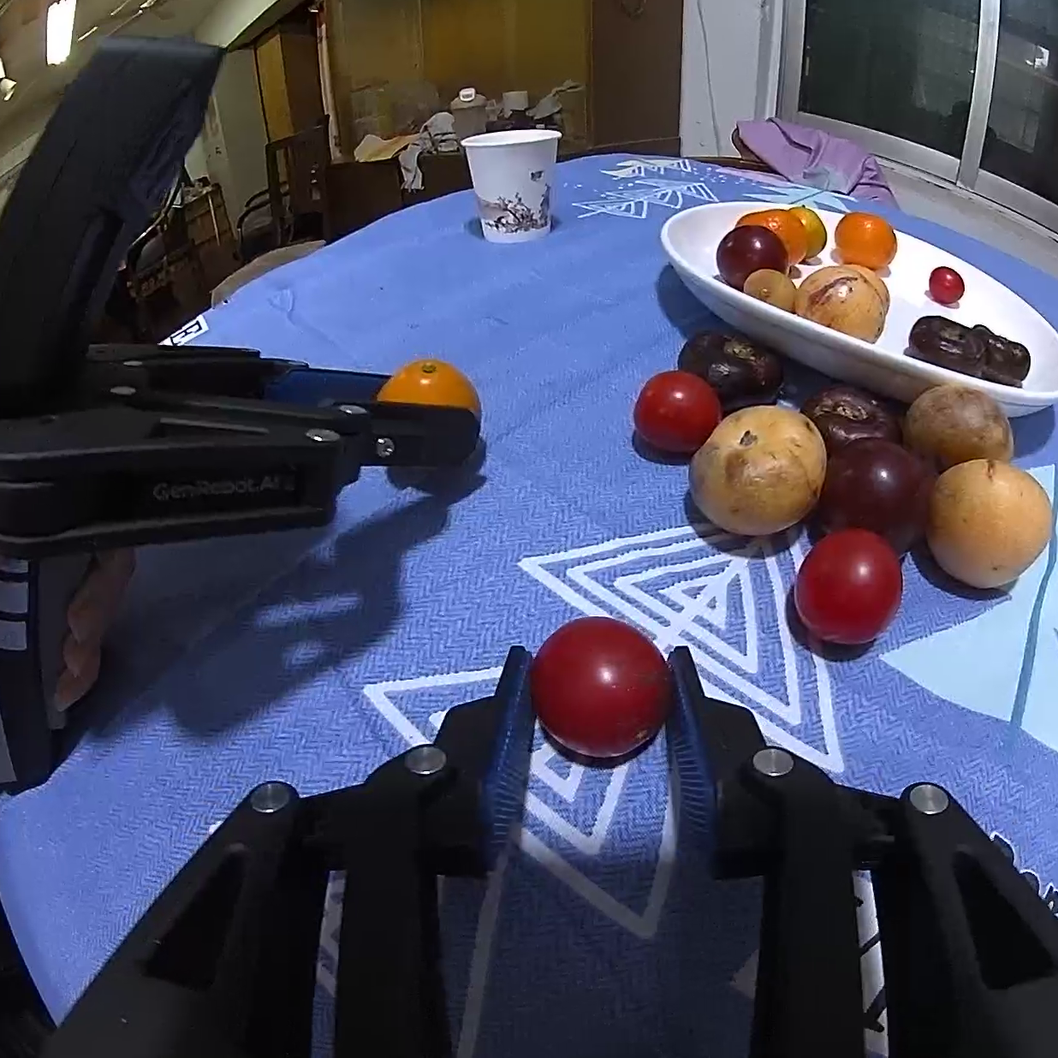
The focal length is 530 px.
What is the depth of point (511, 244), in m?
0.349
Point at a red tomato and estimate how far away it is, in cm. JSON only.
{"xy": [600, 680], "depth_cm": 10.7}
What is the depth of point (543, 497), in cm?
17.8
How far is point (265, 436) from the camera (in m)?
0.085
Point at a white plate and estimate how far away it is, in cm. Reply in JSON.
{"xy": [691, 236], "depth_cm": 28.8}
